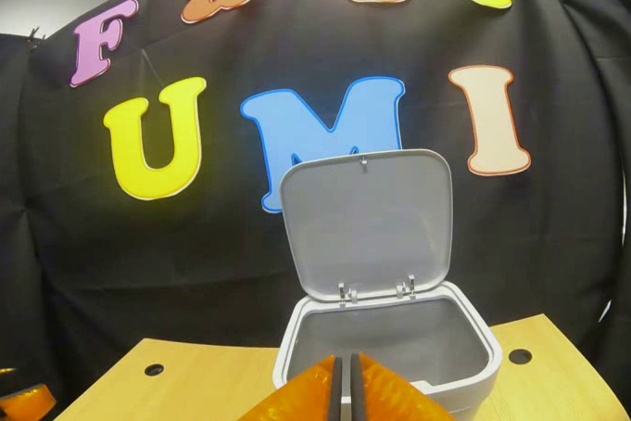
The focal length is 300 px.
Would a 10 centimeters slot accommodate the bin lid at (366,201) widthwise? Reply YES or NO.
NO
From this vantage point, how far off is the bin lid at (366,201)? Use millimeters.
343 millimeters
